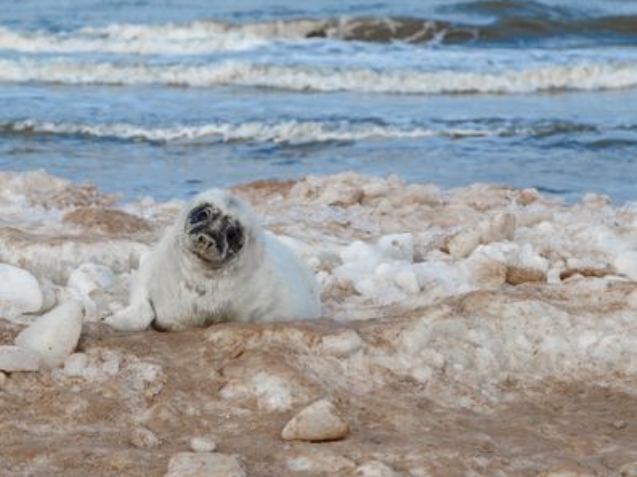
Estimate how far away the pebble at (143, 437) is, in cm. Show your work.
Endpoints: (129, 439), (161, 440)
True size ≈ 9.9 cm
Apparent size = √((161 − 129)² + (440 − 439)²) = 32 px
Focal length ≈ 1150 px
Depth = focal length × true size ÷ apparent size = 1150 × 9.9 ÷ 32 = 355.8 cm
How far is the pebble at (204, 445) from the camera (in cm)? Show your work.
Endpoints: (189, 444), (216, 444)
True size ≈ 8.1 cm
Apparent size = 216 − 189 = 27 px
Depth = focal length × true size ÷ apparent size = 1150 × 8.1 ÷ 27 = 345.0 cm
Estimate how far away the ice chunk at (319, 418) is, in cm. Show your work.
Endpoints: (282, 429), (349, 429)
True size ≈ 20.6 cm
Apparent size = 349 − 282 = 67 px
Depth = focal length × true size ÷ apparent size = 1150 × 20.6 ÷ 67 = 353.6 cm
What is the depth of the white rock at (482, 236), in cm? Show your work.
Endpoints: (441, 249), (516, 221)
True size ≈ 43.6 cm
Apparent size = √((516 − 441)² + (249 − 221)²) = 80 px
Depth = focal length × true size ÷ apparent size = 1150 × 43.6 ÷ 80 = 626.8 cm
